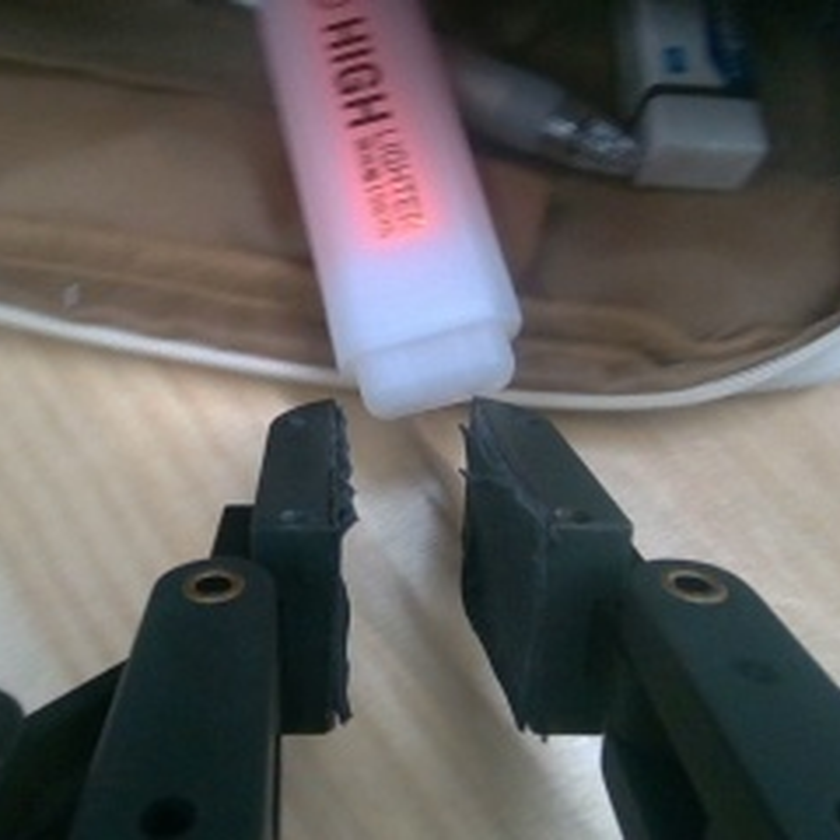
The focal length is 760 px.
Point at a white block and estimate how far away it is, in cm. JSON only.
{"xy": [694, 113], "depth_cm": 12.6}
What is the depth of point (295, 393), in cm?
12.6
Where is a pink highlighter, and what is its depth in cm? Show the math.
Location: (386, 194)
Opposite edges: (301, 216), (479, 175)
Apparent size = √((479 − 301)² + (216 − 175)²) = 183 px
True size ≈ 2.8 cm
Depth = focal length × true size ÷ apparent size = 760 × 2.8 ÷ 183 = 11.6 cm
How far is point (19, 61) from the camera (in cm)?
14.3
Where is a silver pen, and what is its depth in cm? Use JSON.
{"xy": [526, 106], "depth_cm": 12.5}
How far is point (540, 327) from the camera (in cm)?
12.0
